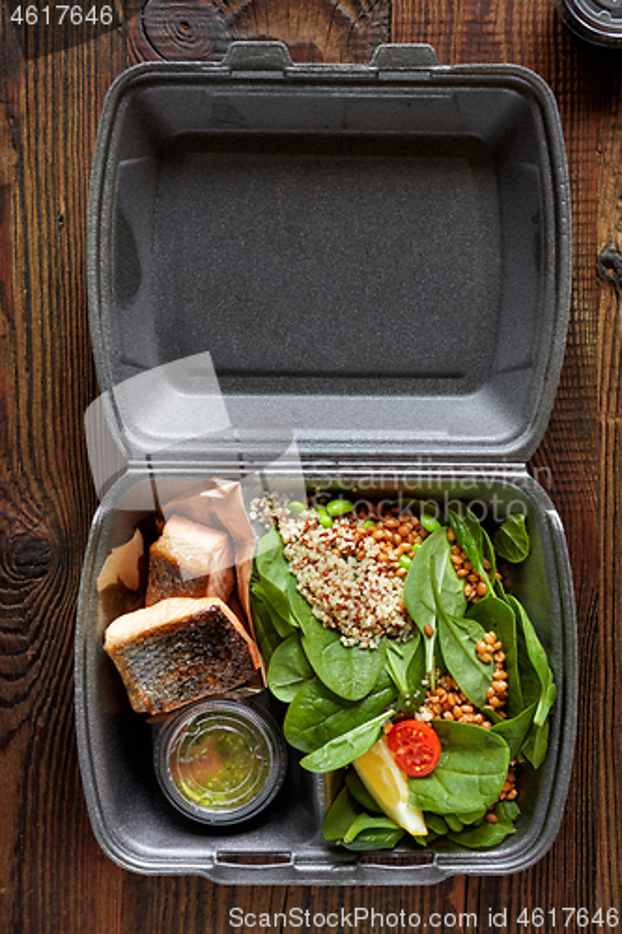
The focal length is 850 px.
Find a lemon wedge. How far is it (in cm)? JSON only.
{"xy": [389, 787], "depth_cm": 39.9}
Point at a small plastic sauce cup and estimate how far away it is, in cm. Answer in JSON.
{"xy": [221, 761], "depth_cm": 42.9}
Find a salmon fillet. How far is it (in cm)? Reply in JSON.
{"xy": [180, 652], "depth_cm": 41.0}
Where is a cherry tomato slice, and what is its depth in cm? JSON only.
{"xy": [415, 748], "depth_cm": 39.9}
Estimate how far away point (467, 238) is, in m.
0.42
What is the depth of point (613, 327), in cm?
45.2
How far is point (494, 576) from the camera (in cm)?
42.4
